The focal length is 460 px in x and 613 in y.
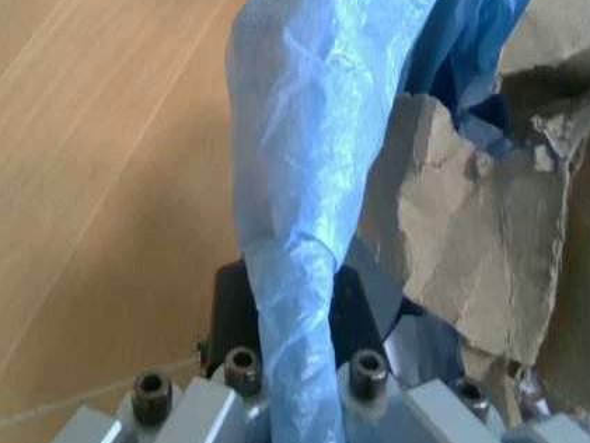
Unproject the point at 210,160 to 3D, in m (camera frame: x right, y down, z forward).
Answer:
(-0.084, -0.045, 0.444)

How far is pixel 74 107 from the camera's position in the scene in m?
0.425

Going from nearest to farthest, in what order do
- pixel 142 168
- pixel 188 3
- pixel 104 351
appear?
1. pixel 104 351
2. pixel 142 168
3. pixel 188 3

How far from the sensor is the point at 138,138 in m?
0.433

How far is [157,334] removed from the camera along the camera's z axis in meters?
0.378

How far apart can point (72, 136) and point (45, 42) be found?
0.090m

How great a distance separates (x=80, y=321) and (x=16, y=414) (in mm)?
72

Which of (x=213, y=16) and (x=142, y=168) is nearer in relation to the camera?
(x=142, y=168)

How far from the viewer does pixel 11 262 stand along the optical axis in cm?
36.3

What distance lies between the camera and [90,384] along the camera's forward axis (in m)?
0.350

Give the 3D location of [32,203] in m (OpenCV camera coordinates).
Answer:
(-0.237, -0.013, 0.384)

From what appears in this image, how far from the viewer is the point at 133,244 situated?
397 mm

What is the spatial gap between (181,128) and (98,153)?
3.26 inches

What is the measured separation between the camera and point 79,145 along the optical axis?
0.414m

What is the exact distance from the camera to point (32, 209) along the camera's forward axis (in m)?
0.382

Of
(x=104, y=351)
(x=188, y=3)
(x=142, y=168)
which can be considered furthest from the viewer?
(x=188, y=3)

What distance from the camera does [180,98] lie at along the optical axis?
459 millimetres

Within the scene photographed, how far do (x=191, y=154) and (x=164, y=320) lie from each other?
0.128 metres

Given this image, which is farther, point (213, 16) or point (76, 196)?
point (213, 16)

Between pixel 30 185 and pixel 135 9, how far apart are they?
0.615 feet

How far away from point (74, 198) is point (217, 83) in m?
0.172

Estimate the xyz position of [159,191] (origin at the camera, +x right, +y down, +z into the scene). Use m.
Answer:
(-0.130, -0.022, 0.421)

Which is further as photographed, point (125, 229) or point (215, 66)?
point (215, 66)
